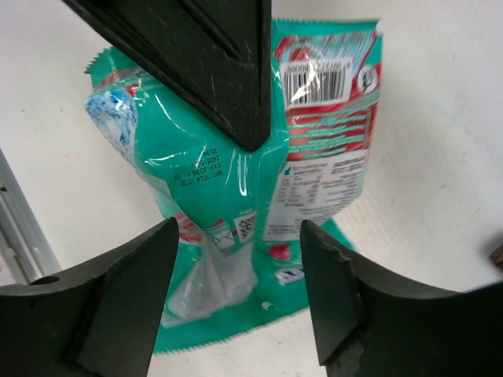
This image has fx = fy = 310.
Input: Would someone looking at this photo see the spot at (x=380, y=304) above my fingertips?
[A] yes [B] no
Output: B
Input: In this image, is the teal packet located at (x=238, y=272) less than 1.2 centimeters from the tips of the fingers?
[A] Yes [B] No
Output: B
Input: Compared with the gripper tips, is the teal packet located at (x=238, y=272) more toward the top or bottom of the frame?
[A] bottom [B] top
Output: A
